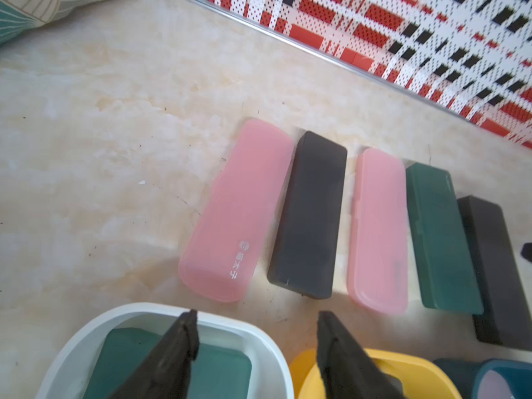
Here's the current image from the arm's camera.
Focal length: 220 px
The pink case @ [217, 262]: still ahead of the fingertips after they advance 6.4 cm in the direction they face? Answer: yes
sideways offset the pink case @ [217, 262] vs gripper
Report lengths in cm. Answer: left 4 cm
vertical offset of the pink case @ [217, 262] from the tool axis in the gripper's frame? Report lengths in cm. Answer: down 7 cm
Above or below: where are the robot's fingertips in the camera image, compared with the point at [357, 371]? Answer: above
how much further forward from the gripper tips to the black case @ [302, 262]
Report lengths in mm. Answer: around 122 mm
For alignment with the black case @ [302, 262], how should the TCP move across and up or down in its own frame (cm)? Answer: right 5 cm, down 8 cm
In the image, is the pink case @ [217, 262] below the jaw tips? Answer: no
